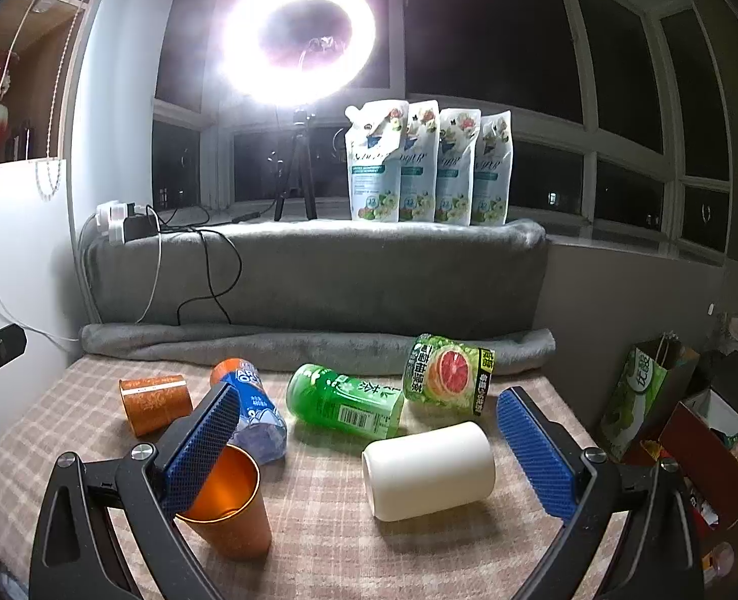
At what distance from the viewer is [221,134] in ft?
3.310

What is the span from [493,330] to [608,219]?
1.230 meters

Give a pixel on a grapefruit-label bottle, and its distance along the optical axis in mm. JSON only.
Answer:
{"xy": [448, 374], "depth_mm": 321}

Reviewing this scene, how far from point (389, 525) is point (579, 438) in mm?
234

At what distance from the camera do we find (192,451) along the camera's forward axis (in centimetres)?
7.1

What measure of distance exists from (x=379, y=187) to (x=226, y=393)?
1.518 feet

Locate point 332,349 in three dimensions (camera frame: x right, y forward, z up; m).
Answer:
(-0.051, 0.424, -0.068)

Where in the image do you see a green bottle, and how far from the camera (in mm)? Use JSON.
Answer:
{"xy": [346, 400], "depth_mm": 298}

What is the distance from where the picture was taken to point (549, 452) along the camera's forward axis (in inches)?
2.70

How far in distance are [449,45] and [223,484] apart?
1447 millimetres

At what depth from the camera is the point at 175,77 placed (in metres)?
0.716

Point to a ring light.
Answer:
[296, 40]

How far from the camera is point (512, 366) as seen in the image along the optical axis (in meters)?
0.402

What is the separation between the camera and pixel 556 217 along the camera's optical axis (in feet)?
3.725

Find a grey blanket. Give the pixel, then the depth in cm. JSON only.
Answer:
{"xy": [314, 278], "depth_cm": 43.4}

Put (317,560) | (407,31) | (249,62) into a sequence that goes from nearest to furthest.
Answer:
(317,560), (249,62), (407,31)

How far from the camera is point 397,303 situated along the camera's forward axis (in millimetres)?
447

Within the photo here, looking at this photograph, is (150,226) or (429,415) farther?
(150,226)

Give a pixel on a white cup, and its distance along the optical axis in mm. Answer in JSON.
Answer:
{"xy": [430, 470], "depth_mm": 201}

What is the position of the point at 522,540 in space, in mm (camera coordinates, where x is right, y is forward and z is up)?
(128, 176, -199)

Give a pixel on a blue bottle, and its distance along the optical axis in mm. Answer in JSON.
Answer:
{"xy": [255, 414], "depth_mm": 259}

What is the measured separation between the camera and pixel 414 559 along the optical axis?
6.89 inches
